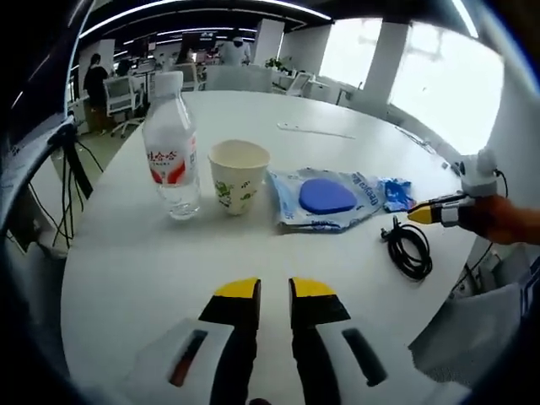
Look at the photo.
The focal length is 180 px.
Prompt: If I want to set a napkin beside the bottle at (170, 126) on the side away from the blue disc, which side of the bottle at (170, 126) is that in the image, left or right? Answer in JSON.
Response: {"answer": "left"}

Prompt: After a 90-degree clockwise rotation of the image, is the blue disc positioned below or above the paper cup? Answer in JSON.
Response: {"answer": "below"}

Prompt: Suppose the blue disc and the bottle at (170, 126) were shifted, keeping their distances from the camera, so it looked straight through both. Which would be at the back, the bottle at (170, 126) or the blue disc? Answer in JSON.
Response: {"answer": "the blue disc"}

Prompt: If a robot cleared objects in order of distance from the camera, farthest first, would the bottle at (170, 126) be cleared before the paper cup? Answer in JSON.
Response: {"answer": "no"}

